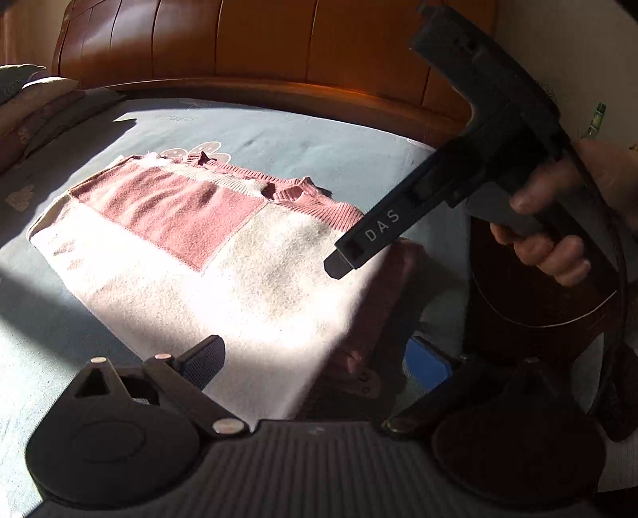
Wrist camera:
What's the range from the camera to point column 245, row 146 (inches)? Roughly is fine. Approx. 18 inches.
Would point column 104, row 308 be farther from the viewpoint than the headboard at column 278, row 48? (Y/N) N.
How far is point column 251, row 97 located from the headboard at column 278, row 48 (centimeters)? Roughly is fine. Approx. 14 centimeters.
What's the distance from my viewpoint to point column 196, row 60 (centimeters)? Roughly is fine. Approx. 62 centimeters.
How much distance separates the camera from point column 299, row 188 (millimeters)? Approx. 358 millimeters.
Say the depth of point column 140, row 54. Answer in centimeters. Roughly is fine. Approx. 64 centimeters.
